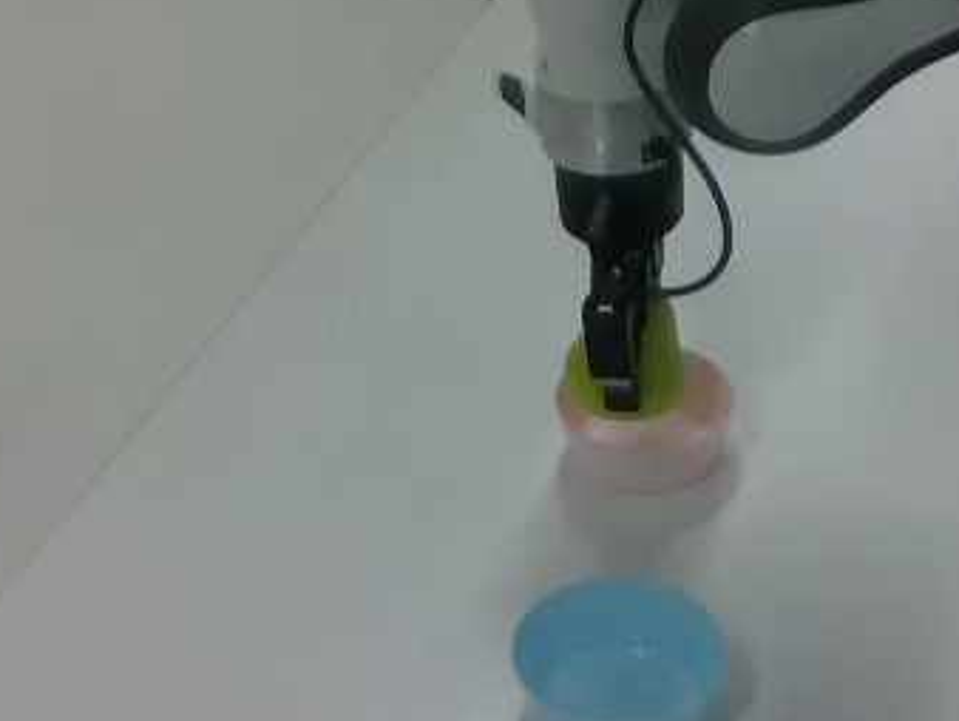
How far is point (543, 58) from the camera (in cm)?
93.2
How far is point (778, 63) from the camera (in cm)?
79.7
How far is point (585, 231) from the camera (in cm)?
98.8
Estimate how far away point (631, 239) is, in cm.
98.3
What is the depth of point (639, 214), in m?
0.973
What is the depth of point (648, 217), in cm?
97.6
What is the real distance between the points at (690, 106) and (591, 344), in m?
0.201
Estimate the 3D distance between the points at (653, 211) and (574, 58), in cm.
10.9
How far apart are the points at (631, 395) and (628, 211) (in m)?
0.133
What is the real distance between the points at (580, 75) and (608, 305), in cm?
13.9
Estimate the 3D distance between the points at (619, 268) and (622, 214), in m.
0.036
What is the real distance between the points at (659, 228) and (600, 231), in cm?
3.4
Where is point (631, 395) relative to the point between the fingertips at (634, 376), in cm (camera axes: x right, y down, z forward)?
-0.6, 1.2, -4.1
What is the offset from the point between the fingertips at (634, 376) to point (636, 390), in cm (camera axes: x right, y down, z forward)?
-0.3, 0.9, -4.2
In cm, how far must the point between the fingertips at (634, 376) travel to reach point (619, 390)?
5.1
